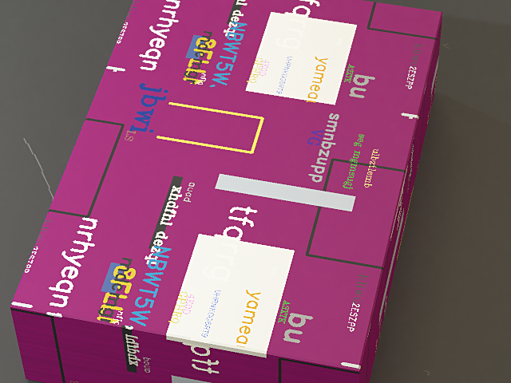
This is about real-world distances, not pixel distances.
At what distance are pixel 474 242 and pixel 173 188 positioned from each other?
158 mm

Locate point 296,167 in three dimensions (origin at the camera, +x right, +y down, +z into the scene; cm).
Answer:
(1.9, -1.1, 79.1)

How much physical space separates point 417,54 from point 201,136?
11.9 cm

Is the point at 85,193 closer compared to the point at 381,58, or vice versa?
the point at 85,193

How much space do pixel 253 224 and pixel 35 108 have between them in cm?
18.4

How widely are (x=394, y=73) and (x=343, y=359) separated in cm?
17.3

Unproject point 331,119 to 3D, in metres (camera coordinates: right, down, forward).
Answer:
(0.037, -0.035, 0.811)

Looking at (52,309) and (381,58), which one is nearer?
(52,309)

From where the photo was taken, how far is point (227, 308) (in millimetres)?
739

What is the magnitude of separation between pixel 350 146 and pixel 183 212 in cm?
8.8

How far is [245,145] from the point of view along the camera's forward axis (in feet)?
2.627

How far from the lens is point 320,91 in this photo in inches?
32.39

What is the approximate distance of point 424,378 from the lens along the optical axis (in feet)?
2.573

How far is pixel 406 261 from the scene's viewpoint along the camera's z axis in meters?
0.829

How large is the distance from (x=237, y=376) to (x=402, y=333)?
9.8cm

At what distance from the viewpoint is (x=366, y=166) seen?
791 mm

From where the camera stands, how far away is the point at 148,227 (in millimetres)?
770

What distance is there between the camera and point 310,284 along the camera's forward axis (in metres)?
0.747

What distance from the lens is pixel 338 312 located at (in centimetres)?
73.7

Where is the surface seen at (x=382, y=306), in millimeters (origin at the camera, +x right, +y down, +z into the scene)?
(60, 54, 786)
